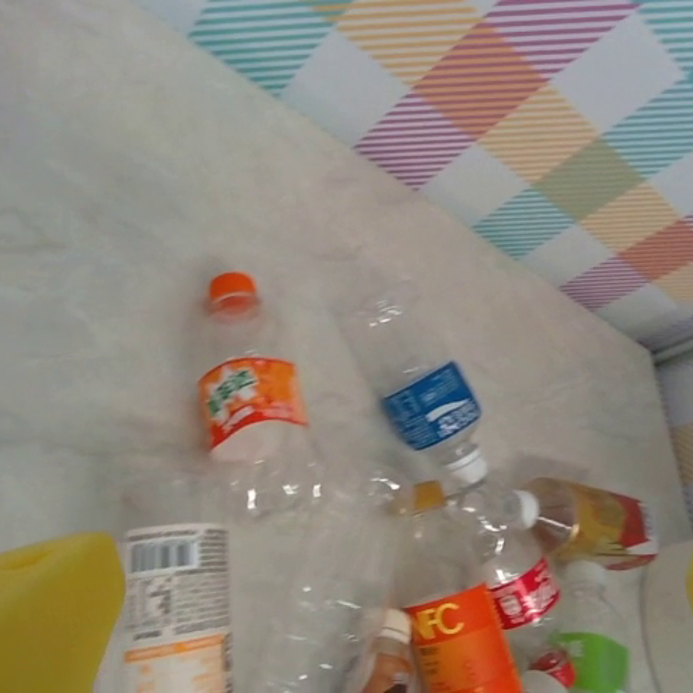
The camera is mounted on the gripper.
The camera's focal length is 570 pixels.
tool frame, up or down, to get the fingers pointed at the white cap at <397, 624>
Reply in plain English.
To aim directly at the white cap at <397, 624>, the end effector must shift, in its own frame, down.
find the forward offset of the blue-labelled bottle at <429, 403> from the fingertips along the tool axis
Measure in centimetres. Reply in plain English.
The remaining forward travel before the fingers are even with the blue-labelled bottle at <429, 403> is 28.0 centimetres.
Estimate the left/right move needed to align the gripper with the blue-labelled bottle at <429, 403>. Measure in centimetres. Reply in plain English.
Lining my fingers up with the blue-labelled bottle at <429, 403> takes a sideways move of 2.1 centimetres to the right.
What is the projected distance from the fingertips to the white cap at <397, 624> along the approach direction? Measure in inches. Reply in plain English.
Counting only the direction the gripper points, the white cap at <397, 624> is ahead of the jaw tips by 6.5 inches.
